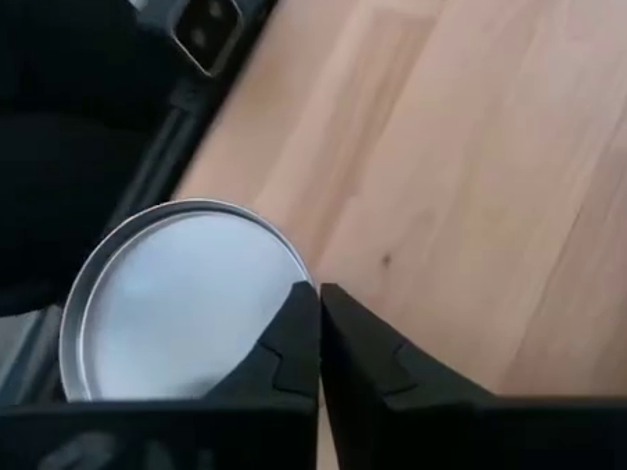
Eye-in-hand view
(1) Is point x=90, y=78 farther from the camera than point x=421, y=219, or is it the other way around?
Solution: Point x=90, y=78.
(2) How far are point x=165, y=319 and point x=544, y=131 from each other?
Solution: 7.3 inches.
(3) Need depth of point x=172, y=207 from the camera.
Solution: 4.8 inches.
